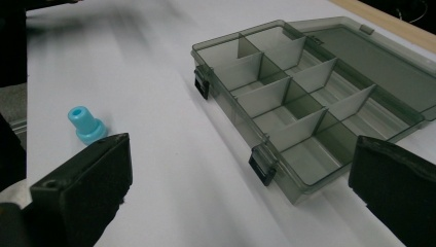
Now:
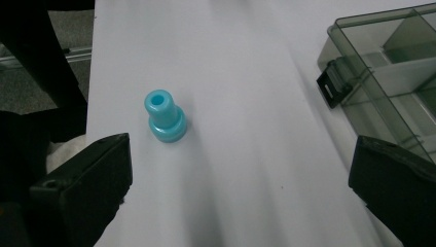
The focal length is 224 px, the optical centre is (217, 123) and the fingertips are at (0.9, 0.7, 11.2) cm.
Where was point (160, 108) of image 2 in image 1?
[79, 116]
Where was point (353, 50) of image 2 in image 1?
[203, 62]
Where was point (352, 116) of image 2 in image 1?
[220, 102]
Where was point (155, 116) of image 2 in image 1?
[78, 125]
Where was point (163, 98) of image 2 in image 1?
[81, 110]
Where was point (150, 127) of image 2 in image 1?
[78, 136]
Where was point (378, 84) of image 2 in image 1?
[216, 75]
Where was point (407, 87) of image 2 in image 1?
[242, 79]
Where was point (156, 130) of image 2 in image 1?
[82, 136]
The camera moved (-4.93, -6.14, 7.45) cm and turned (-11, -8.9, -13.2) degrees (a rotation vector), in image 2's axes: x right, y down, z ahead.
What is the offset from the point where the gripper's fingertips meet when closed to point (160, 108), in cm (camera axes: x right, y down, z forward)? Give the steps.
Match in image 1: (79, 116)
Lens distortion: small
Without the rotation = (79, 116) rotated by (11, 8.9, 13.2) degrees = (129, 48)
Disparity in y = 48 - 108 = -60 px
Pixels from centre = 48 - 123 = -75 px
Depth = (focal length · move down - pixels from centre · move ahead) / disparity = (224 · (-6.14) - (-75) · 7.45) / (-60) = (-1375.36 - (-558.75)) / (-60) = -816.61 / (-60) = 13.6 cm
Right of the camera = (x - centre x) · depth / focal length = (160 - 217) · 13.6 / 224 = -3.5 cm
Down from the camera = (y - centre y) · depth / focal length = (108 - 123) · 13.6 / 224 = -0.9 cm
From the fingertips = (right, down, depth) - fingertips = (-3.5, -0.9, 13.6) - (0.9, 0.7, 11.2) = (-4.4, -1.6, 2.4) cm
Between the fingers? no
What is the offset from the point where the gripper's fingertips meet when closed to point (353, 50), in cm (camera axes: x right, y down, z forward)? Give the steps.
Match in image 1: (203, 62)
Lens distortion: small
Without the rotation = (203, 62) rotated by (11, 8.9, 13.2) degrees = (259, 15)
Disparity in x = 259 - 353 = -94 px
Pixels from centre = 259 - 217 = 42 px
Depth = (focal length · move right - pixels from centre · move ahead) / disparity = (224 · (-4.93) - 42 · 7.45) / (-94) = (-1104.32 - 312.9) / (-94) = -1417.22 / (-94) = 15.1 cm
Right of the camera = (x - centre x) · depth / focal length = (353 - 217) · 15.1 / 224 = 9.2 cm
Down from the camera = (y - centre y) · depth / focal length = (50 - 123) · 15.1 / 224 = -4.9 cm
From the fingertips = (right, down, depth) - fingertips = (9.2, -4.9, 15.1) - (0.9, 0.7, 11.2) = (8.3, -5.6, 3.9) cm
Between the fingers? no
